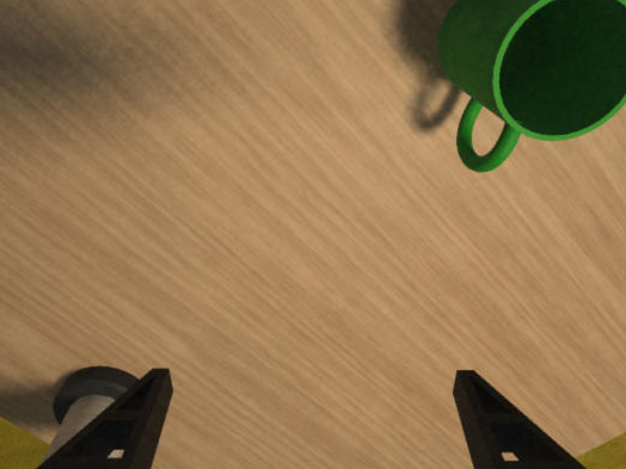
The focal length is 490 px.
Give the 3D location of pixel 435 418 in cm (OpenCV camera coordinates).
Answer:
(12.5, 18.8, 50.5)

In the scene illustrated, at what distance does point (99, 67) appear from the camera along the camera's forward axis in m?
0.33

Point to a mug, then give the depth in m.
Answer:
(541, 62), 0.323 m

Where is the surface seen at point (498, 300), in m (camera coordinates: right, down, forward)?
(0.164, 0.058, 0.435)

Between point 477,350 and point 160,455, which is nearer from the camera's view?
point 477,350

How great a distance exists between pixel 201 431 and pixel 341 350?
177 millimetres

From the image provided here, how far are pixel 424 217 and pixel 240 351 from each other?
210mm

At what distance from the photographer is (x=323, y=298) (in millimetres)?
430

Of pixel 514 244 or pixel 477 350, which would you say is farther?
pixel 477 350

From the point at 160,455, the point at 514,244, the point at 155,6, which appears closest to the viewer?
the point at 155,6

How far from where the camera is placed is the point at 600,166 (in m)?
0.38

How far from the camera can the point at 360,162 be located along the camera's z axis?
1.211ft

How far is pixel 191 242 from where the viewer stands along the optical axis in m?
0.40

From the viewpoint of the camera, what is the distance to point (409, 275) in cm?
42.0

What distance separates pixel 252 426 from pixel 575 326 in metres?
0.33

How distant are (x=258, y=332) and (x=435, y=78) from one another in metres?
0.26

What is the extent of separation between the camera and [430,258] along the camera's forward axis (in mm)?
412

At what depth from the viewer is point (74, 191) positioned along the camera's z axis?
37.5 centimetres
